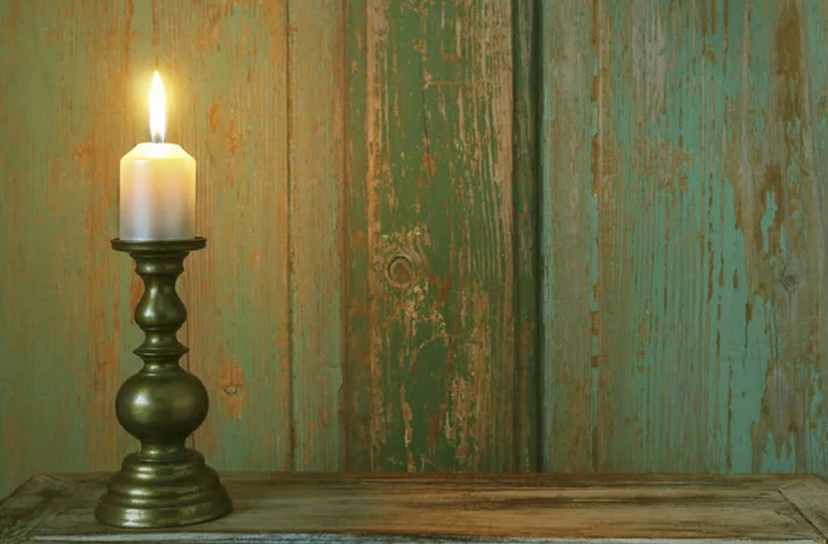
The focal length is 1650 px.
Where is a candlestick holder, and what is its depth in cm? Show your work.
Location: (162, 409)
Edges: (159, 243), (164, 525)
Apparent size = √((164 − 159)² + (525 − 243)²) = 282 px
Actual size ≈ 19.5 cm
Depth = focal length × actual size / apparent size = 1650 × 19.5 / 282 = 114.1 cm
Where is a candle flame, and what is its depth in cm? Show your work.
Location: (158, 109)
Edges: (156, 71), (158, 142)
Apparent size = √((158 − 156)² + (142 − 71)²) = 71 px
Actual size ≈ 5.1 cm
Depth = focal length × actual size / apparent size = 1650 × 5.1 / 71 = 118.5 cm
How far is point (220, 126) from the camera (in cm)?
134.3
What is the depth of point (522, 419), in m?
1.35
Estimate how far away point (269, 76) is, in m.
1.34
